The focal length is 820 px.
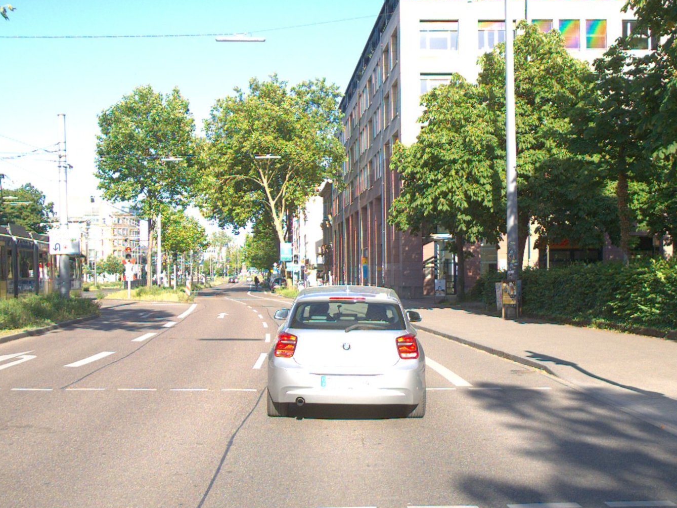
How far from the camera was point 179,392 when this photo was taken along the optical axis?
1136 centimetres

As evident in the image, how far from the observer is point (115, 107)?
5425 cm

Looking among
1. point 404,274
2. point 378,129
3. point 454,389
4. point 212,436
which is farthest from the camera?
point 378,129

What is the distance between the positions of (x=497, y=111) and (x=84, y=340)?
17.7 m

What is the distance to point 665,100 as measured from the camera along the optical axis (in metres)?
15.7

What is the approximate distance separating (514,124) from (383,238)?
1210 inches

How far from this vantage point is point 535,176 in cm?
2966

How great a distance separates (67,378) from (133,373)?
3.99ft

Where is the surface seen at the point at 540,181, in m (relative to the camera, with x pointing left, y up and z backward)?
(-7.35, 2.51, -29.55)

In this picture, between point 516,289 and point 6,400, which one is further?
point 516,289

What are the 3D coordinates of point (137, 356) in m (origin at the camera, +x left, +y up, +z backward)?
(4.06, -1.97, -16.52)

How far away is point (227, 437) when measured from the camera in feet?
27.1

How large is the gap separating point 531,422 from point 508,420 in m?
0.28

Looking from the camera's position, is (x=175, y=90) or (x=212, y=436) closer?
(x=212, y=436)

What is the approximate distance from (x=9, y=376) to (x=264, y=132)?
60307mm

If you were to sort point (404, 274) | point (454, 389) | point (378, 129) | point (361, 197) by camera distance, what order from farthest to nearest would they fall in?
point (361, 197) > point (378, 129) > point (404, 274) > point (454, 389)

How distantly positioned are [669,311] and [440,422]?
36.7 feet

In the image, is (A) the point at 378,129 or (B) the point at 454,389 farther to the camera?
(A) the point at 378,129

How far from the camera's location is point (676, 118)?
52.9ft

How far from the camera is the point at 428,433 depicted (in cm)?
841

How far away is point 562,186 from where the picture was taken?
97.1ft

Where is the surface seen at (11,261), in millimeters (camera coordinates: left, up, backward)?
(13336, -315, -33529)

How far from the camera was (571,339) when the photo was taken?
62.2 feet
